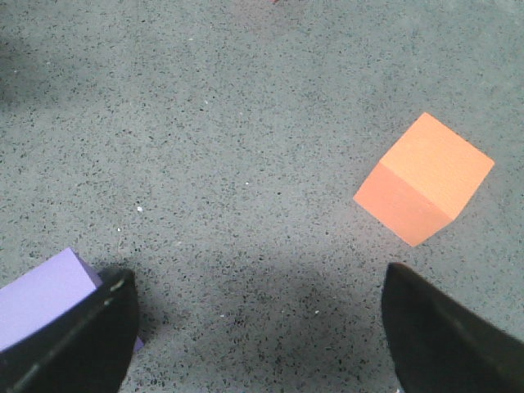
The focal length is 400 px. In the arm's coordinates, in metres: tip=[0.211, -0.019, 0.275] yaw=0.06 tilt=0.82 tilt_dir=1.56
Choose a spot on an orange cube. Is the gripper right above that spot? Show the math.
Orange cube: at (424, 180)
Spot straight below the gripper: (251, 350)
Gap right in the picture ≈ 0.113 m
Gap up in the picture ≈ 0.099 m
Picture right, in the arm's axes = (cos(yaw), sin(yaw)) = (cos(0.06), sin(0.06)) = (0.998, 0.060)
Picture up, in the arm's axes = (-sin(yaw), cos(yaw)) = (-0.060, 0.998)
Move = gap right × picture right + gap up × picture up = 0.113 × (0.998, 0.060) + 0.099 × (-0.060, 0.998) = (0.107, 0.106) m
Target = tip + move = (0.211, -0.019) + (0.107, 0.106) = (0.318, 0.087) m
Length of the move = √(0.107² + 0.106²) = 0.151 m
Lined up (within 0.02 m)? 0.151 ≥ 0.02, so no
